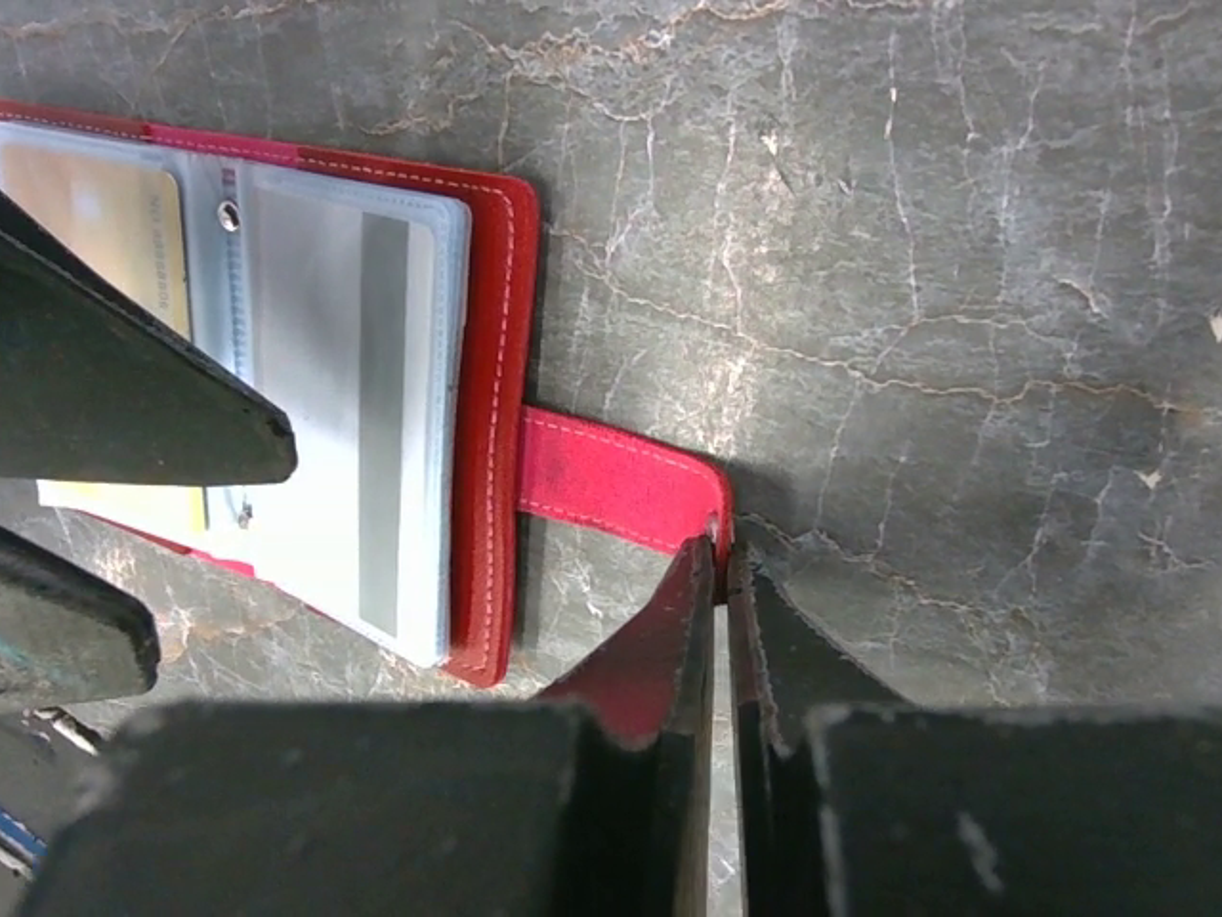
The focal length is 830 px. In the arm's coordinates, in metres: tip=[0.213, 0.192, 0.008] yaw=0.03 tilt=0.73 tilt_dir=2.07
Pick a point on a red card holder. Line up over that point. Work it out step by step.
Red card holder: pixel (552, 467)
Spot straight below the gripper: (731, 546)
Error right in the image ≈ -0.038 m
Error up in the image ≈ 0.012 m
Image right, in the arm's axes = (cos(yaw), sin(yaw)) = (cos(0.03), sin(0.03)) = (1.000, 0.030)
Image up, in the arm's axes = (-sin(yaw), cos(yaw)) = (-0.030, 1.000)
Move = error right · image right + error up · image up = -0.038 · (1.000, 0.030) + 0.012 · (-0.030, 1.000) = (-0.038, 0.011) m
New position = tip + move = (0.213, 0.192) + (-0.038, 0.011) = (0.175, 0.203) m
Length of the move = √((-0.038)² + 0.011²) = 0.040 m
Already lined up (within 0.02 m)? 0.040 ≥ 0.02, so no
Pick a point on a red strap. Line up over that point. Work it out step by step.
Red strap: pixel (608, 482)
Spot straight below the gripper: (731, 546)
Error right in the image ≈ -0.025 m
Error up in the image ≈ 0.011 m
Image right, in the arm's axes = (cos(yaw), sin(yaw)) = (cos(0.03), sin(0.03)) = (1.000, 0.030)
Image up, in the arm's axes = (-sin(yaw), cos(yaw)) = (-0.030, 1.000)
Move = error right · image right + error up · image up = -0.025 · (1.000, 0.030) + 0.011 · (-0.030, 1.000) = (-0.025, 0.010) m
New position = tip + move = (0.213, 0.192) + (-0.025, 0.010) = (0.188, 0.202) m
Length of the move = √((-0.025)² + 0.010²) = 0.027 m
Already lined up (within 0.02 m)? 0.027 ≥ 0.02, so no
